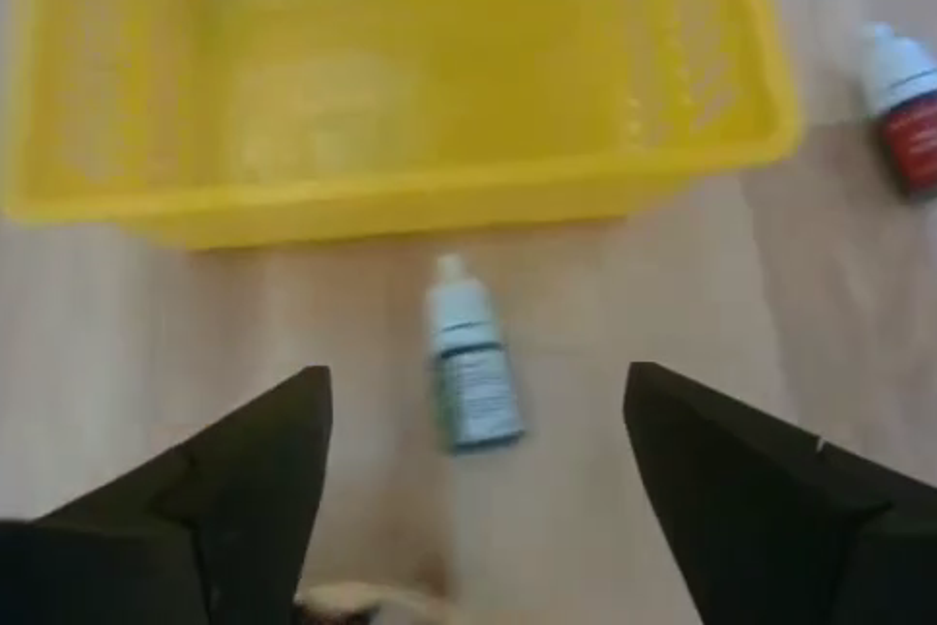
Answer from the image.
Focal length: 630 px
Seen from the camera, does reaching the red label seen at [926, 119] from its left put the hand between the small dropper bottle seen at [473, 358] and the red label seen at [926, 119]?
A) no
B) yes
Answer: B
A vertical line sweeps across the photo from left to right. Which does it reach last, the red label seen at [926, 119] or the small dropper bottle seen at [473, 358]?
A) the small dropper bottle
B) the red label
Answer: B
